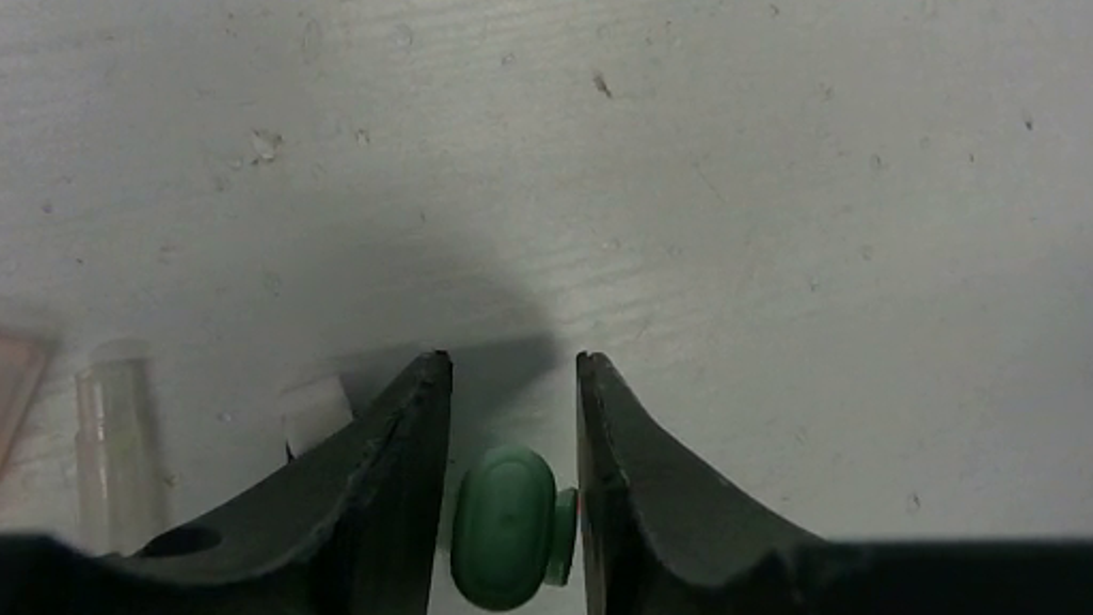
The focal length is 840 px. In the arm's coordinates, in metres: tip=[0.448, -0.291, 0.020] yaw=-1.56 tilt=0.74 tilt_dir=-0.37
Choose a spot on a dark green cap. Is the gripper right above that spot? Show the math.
Dark green cap: at (509, 528)
Going straight down, the gripper lands at: (509, 354)
Gap right in the picture ≈ -0.007 m
Gap up in the picture ≈ -0.022 m
Picture right, in the arm's axes = (cos(yaw), sin(yaw)) = (cos(-1.56), sin(-1.56)) = (0.011, -1.000)
Picture up, in the arm's axes = (-sin(yaw), cos(yaw)) = (1.000, 0.011)
Move = gap right · picture right + gap up · picture up = -0.007 · (0.011, -1.000) + (-0.022) · (1.000, 0.011) = (-0.022, 0.007) m
Target = tip + move = (0.448, -0.291) + (-0.022, 0.007) = (0.426, -0.284) m
Length of the move = √((-0.022)² + 0.007²) = 0.023 m
Lined up (within 0.02 m)? 0.023 ≥ 0.02, so no
